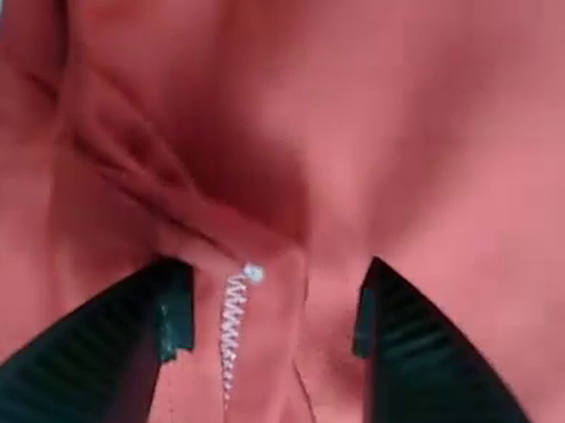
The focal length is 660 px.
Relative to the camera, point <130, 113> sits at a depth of 12 cm.
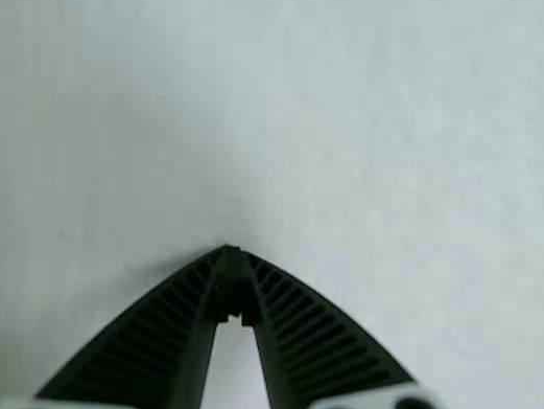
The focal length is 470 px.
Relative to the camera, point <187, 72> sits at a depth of 12 cm.
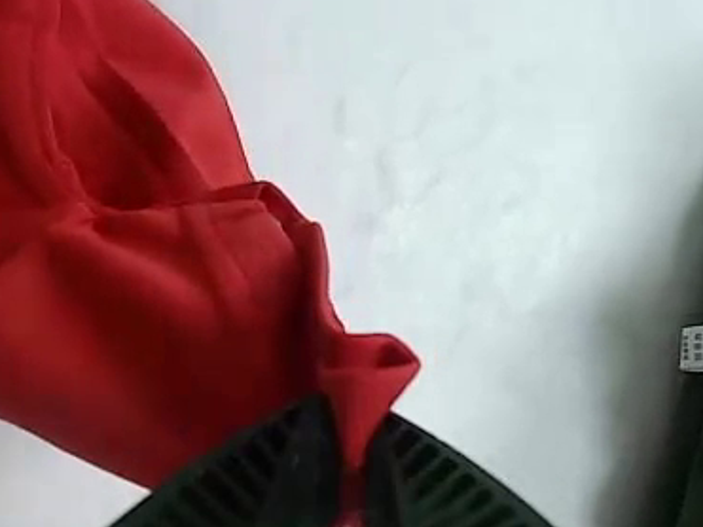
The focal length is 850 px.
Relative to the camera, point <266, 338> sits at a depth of 16 cm.
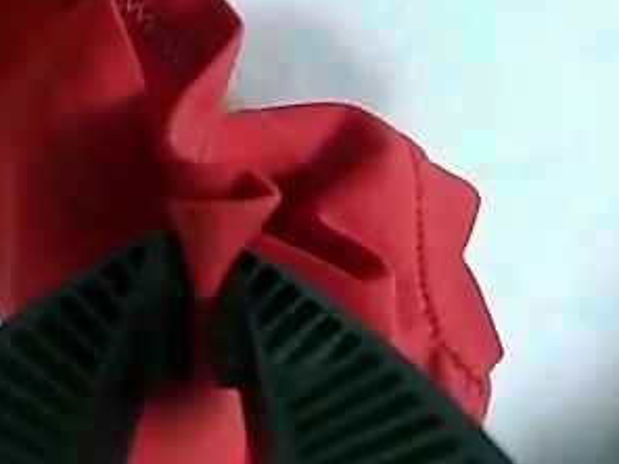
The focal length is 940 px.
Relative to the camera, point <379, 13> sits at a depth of 25 cm.
